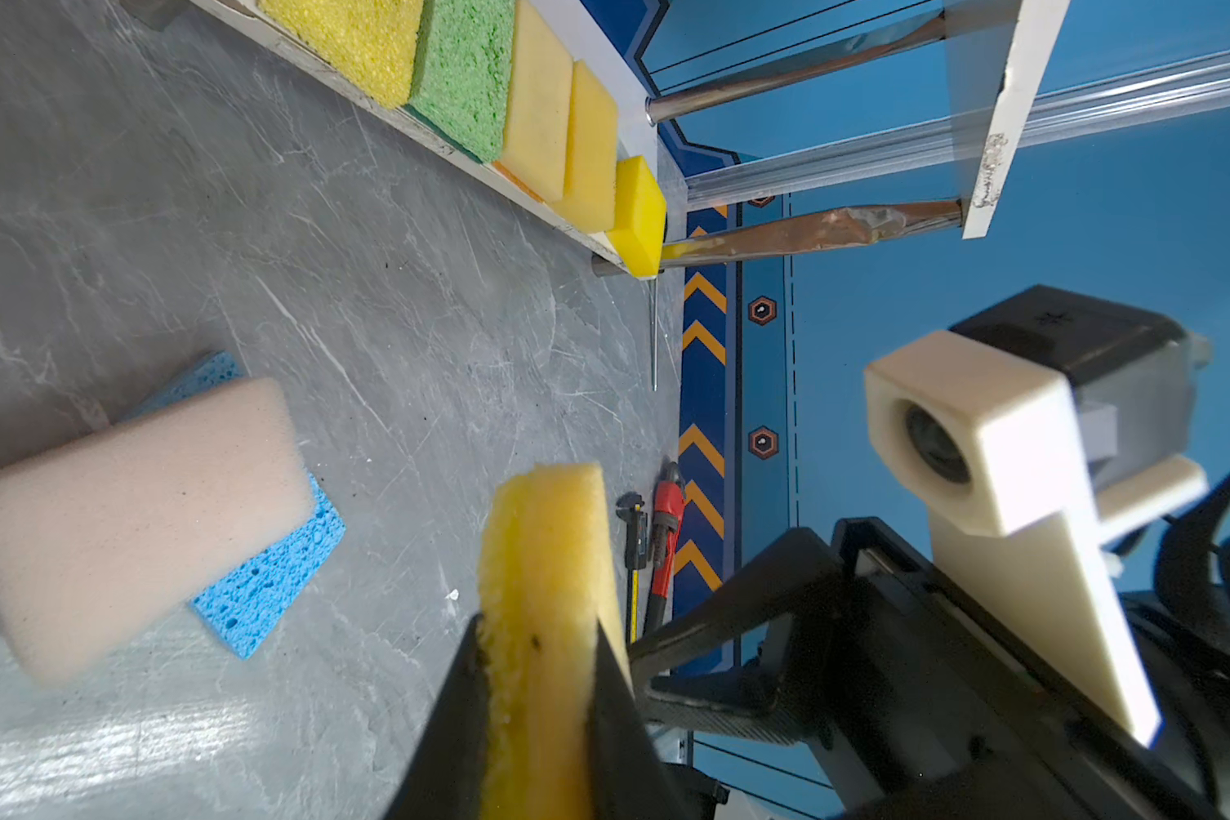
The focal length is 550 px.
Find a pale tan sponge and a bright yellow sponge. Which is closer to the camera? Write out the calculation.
Pale tan sponge: pixel (99, 531), depth ~ 20.1 cm
Bright yellow sponge: pixel (638, 198), depth ~ 50.6 cm
Comparison: 20.1 < 50.6
Closer to the camera: pale tan sponge
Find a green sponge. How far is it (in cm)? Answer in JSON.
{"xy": [469, 0], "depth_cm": 32.9}
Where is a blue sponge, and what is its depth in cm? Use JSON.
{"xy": [246, 602], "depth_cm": 26.9}
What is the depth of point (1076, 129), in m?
0.70
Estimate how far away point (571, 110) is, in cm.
42.1
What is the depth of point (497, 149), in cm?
34.1
